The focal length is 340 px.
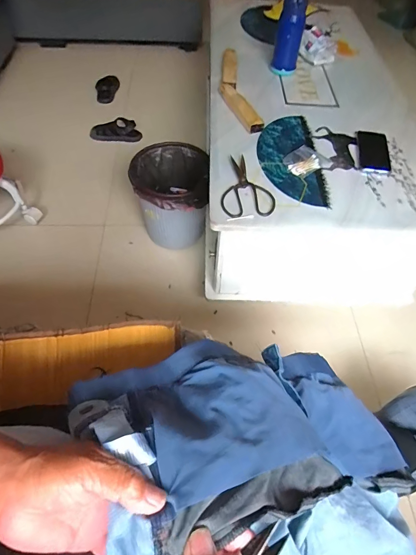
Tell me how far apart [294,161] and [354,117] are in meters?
0.302

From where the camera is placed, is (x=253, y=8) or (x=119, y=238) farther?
(x=253, y=8)

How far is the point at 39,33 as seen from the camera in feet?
6.446

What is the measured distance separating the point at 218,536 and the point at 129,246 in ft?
3.296

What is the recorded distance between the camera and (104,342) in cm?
55.0

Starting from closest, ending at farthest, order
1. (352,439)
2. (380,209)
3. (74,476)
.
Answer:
(74,476), (352,439), (380,209)

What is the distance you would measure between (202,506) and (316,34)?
140.7 centimetres

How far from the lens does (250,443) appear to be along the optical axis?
31.3 cm

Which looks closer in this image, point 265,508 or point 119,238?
point 265,508

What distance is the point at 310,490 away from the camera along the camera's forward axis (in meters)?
0.320

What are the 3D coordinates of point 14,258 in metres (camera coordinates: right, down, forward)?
(-0.636, -0.064, 1.140)

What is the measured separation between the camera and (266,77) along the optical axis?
43.23 inches

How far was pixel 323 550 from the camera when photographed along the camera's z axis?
0.394m

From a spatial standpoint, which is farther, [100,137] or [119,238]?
[100,137]

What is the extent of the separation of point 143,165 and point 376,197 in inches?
27.13

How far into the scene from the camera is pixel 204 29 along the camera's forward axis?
188.0 cm

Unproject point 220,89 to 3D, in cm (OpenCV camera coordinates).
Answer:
(3.7, -55.0, 100.0)

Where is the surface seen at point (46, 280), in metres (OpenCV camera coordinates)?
(-0.513, 0.008, 1.104)

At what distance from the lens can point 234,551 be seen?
0.850 ft

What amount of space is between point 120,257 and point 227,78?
0.643 meters

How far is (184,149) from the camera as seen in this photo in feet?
3.510

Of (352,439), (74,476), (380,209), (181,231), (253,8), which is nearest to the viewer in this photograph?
(74,476)

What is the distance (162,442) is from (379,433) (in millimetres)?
376
